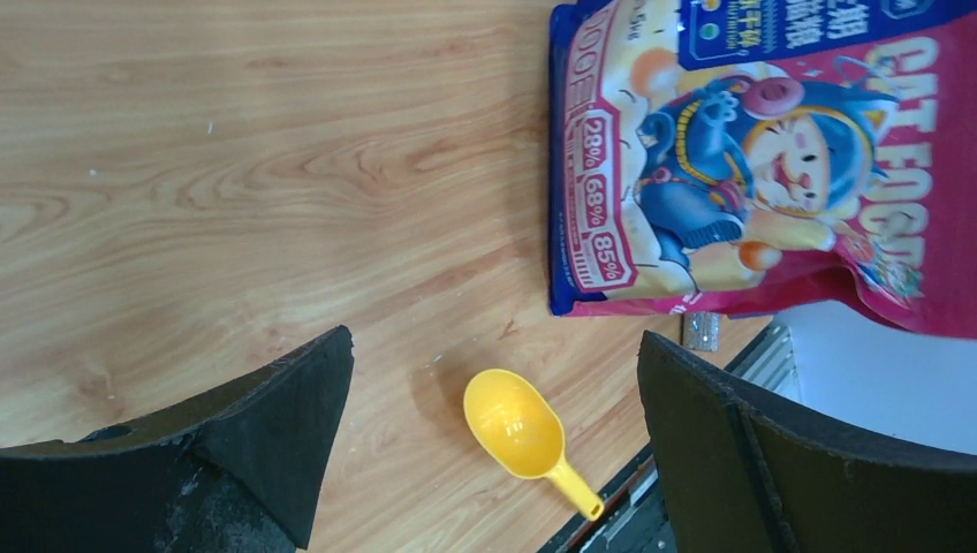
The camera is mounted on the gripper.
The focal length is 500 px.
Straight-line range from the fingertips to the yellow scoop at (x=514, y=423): 11.1 inches.
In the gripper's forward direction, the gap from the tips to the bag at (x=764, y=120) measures 8.7 inches.
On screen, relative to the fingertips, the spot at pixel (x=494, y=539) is lower.
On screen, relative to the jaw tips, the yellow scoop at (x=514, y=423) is lower.
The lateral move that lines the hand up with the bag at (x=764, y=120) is 7.3 inches right.
